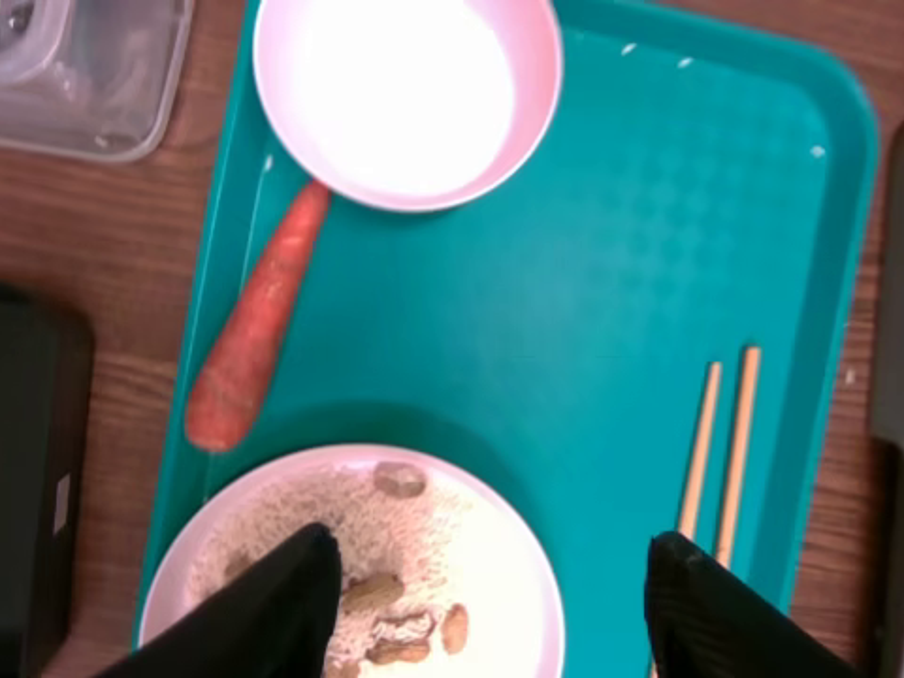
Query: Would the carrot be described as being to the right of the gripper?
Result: Nope.
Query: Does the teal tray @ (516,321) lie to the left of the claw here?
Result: Nope.
